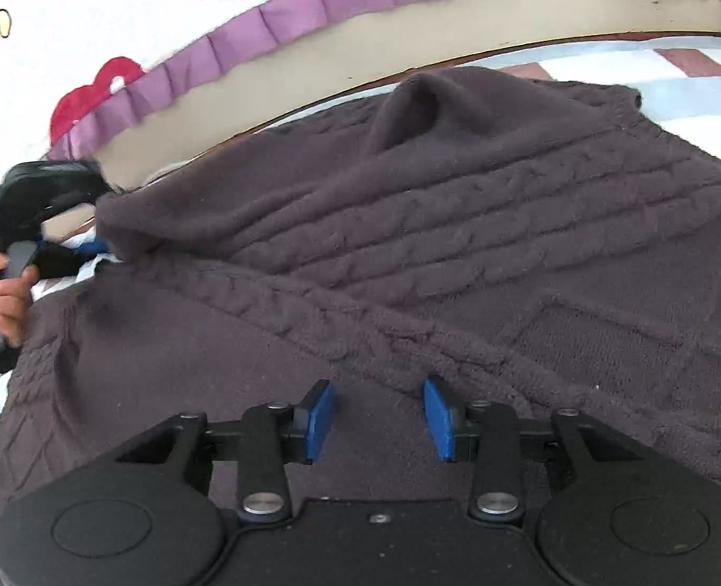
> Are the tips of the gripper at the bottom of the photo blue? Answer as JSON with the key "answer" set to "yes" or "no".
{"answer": "yes"}
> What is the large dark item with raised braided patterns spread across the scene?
A cable-knit sweater
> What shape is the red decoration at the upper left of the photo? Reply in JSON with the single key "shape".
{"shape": "heart"}
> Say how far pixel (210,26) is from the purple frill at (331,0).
11.7 cm
